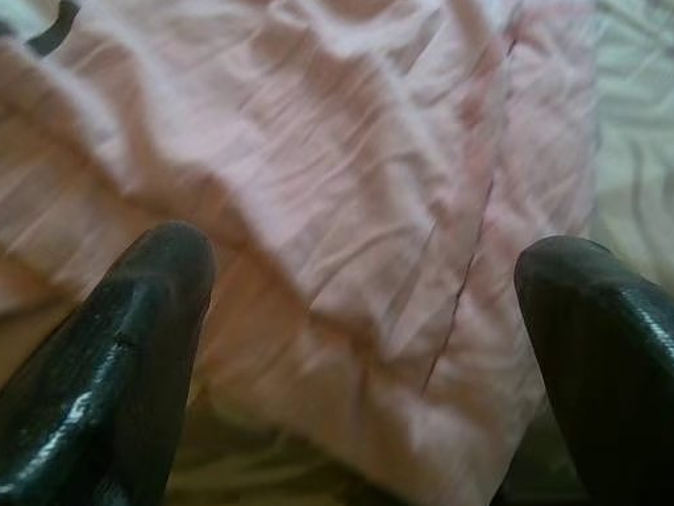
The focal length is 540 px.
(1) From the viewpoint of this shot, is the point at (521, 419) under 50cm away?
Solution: yes
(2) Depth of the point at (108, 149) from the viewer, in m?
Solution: Somewhere near 0.219m.
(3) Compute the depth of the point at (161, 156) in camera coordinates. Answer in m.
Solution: 0.222m.
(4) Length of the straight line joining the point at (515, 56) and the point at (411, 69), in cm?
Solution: Around 5.6cm, point to point.
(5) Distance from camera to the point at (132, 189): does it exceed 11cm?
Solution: yes
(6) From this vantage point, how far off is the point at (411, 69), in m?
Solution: 0.255m.
